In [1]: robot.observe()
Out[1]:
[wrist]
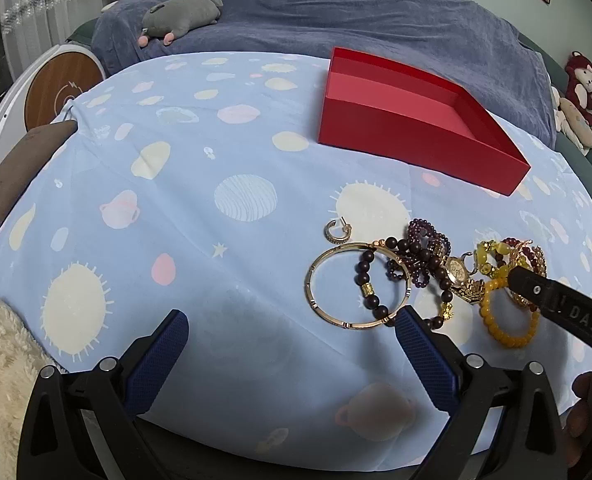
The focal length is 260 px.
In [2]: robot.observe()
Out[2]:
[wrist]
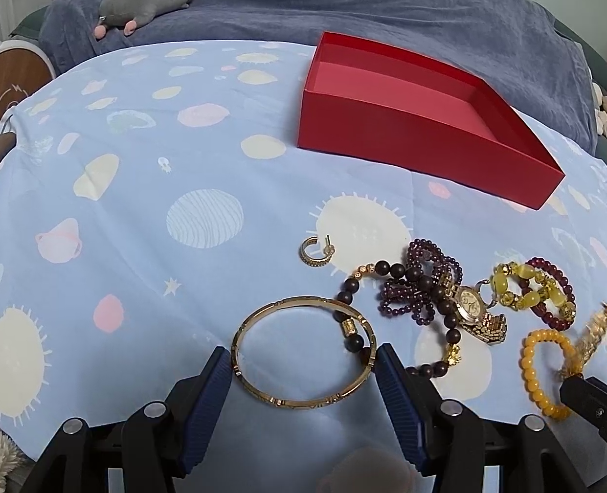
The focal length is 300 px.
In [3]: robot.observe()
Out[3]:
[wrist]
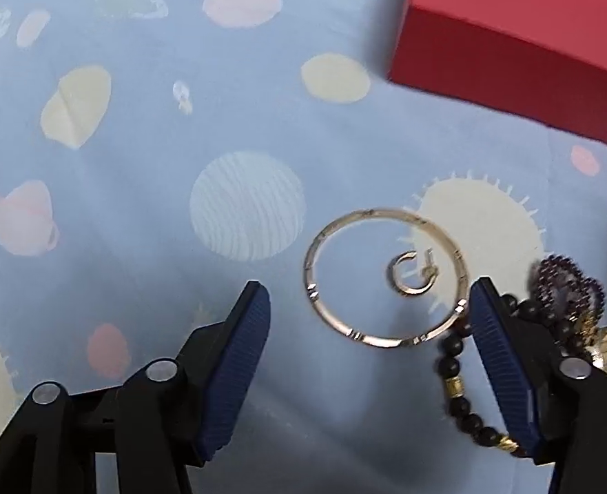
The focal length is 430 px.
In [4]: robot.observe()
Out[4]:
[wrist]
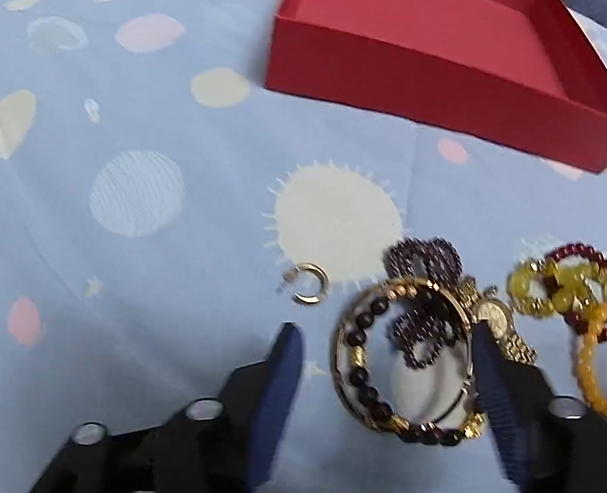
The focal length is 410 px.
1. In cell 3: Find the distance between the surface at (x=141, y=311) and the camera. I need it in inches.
5.7
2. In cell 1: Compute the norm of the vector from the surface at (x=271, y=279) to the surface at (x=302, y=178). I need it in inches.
3.5
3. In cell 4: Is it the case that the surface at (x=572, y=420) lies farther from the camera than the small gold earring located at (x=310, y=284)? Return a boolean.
False
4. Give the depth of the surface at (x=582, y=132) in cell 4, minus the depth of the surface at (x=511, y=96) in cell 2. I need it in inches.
-21.7
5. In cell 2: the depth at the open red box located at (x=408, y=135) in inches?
7.8
